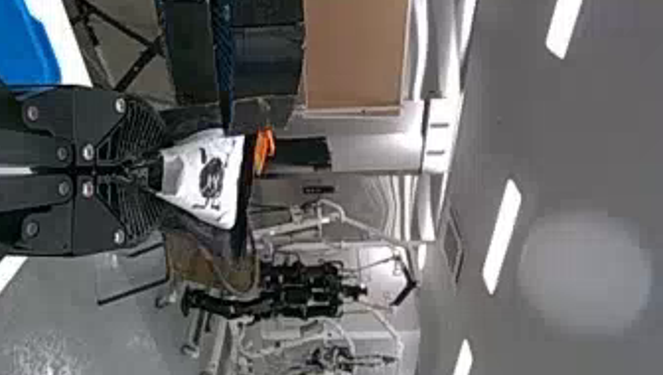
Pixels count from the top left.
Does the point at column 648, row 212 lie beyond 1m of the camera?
Yes
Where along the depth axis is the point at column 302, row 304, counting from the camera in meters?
3.21
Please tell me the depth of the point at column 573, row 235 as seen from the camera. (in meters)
2.91
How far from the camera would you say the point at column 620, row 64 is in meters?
2.37
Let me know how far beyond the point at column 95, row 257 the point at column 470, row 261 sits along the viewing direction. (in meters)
2.88
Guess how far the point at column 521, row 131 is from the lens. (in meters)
3.57
